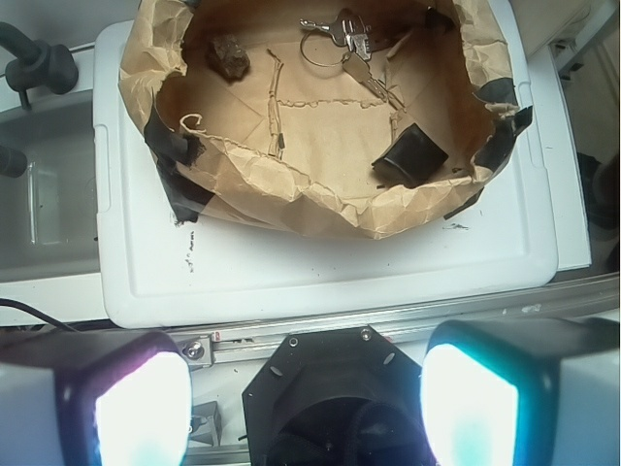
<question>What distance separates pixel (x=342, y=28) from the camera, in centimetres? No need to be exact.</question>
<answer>roughly 29 centimetres</answer>
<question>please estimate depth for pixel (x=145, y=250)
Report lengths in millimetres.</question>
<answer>roughly 285 millimetres</answer>
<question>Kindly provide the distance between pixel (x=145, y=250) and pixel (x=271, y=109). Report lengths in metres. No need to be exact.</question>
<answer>roughly 0.17 metres</answer>
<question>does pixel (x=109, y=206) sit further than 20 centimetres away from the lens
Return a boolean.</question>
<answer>true</answer>
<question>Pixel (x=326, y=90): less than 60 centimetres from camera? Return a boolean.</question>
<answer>true</answer>
